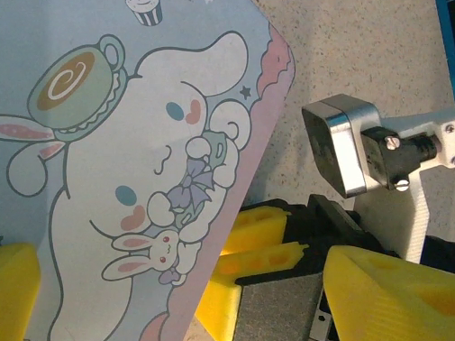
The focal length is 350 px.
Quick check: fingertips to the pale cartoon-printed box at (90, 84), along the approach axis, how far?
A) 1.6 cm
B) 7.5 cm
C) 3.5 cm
C)
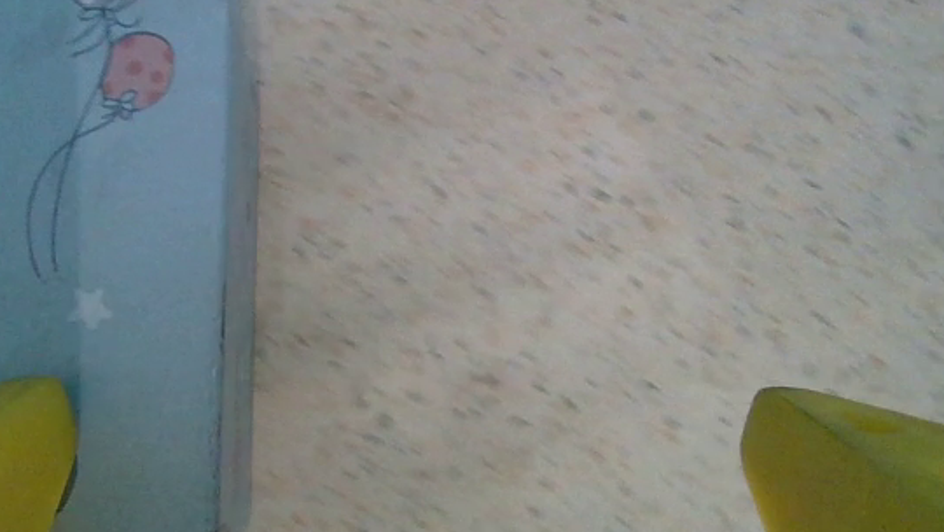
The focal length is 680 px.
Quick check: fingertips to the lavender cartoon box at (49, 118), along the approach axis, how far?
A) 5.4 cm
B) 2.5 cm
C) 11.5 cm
B)
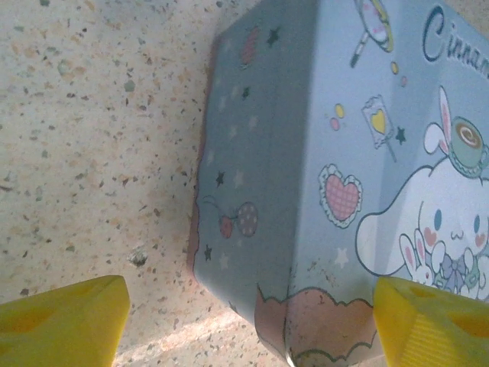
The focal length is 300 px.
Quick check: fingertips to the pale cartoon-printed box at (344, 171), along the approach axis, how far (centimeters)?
1.0 cm
